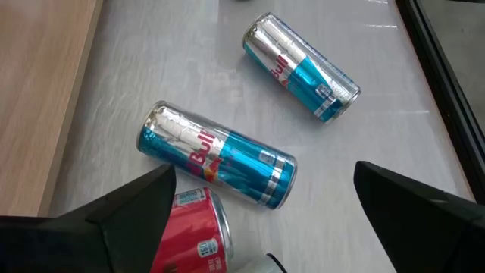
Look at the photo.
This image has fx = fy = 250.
[request] How should the jaws travel relative to themselves to get to the red can seen at (194, 250)?
[reply] 42 mm left, then 74 mm down, then 32 mm forward
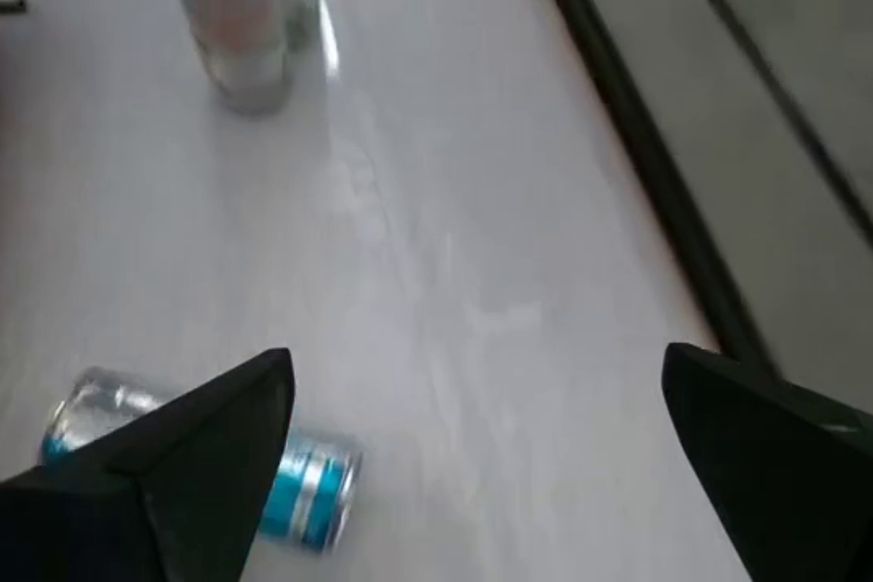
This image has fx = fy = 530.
[request] How should the jaws travel relative to themselves to get to the can seen at (115, 396)?
[reply] 149 mm left, then 70 mm down, then 104 mm forward
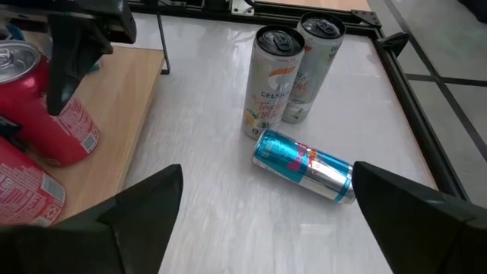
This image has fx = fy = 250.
[request] How should the jaws travel relative to themselves to get to the silver can seen at (320, 27)?
[reply] 80 mm right, then 75 mm up, then 219 mm forward
